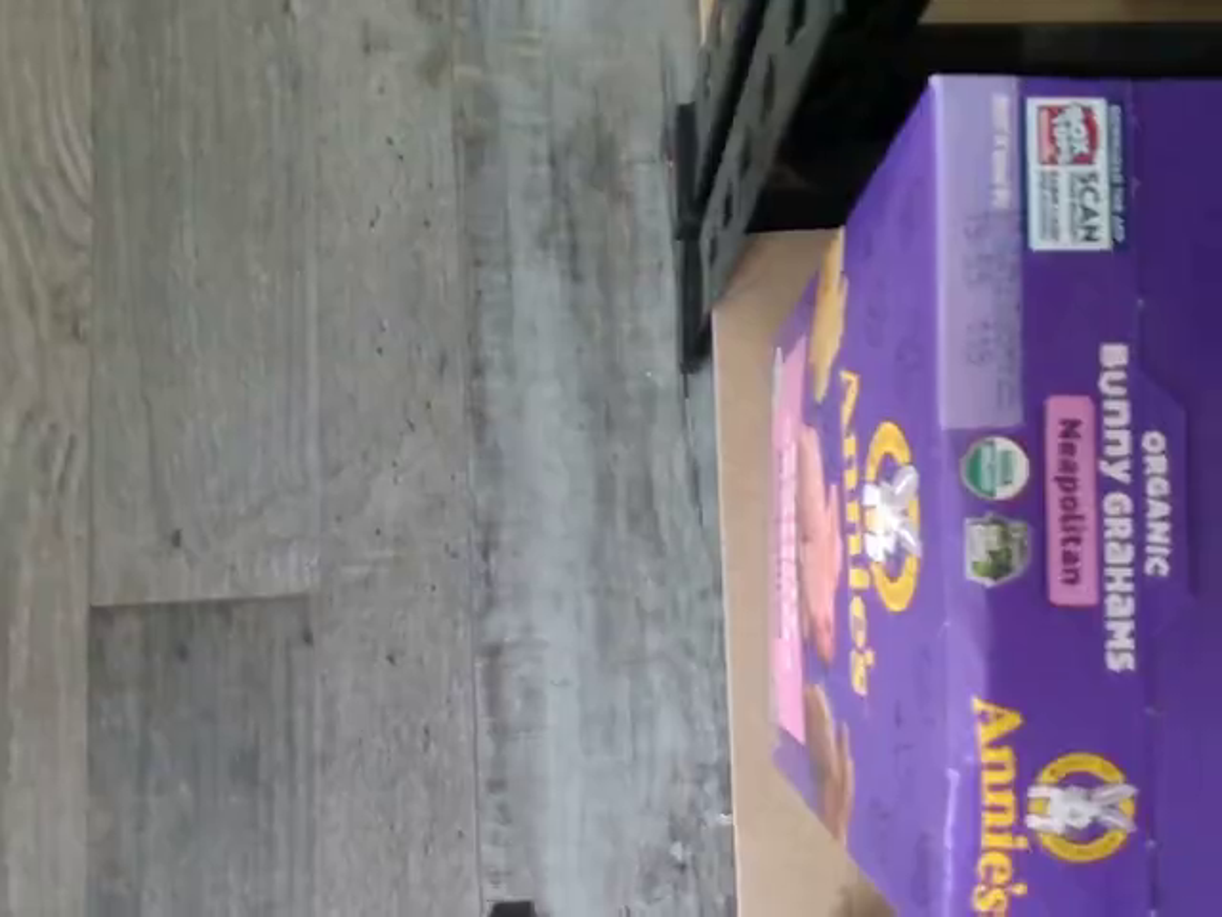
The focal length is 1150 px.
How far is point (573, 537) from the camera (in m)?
0.447
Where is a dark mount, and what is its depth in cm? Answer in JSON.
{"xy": [770, 128], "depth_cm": 25.8}
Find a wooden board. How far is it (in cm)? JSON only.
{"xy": [205, 411], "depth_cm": 44.6}
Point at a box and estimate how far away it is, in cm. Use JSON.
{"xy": [999, 367], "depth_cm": 17.9}
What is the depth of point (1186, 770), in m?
0.172
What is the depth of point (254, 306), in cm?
45.2
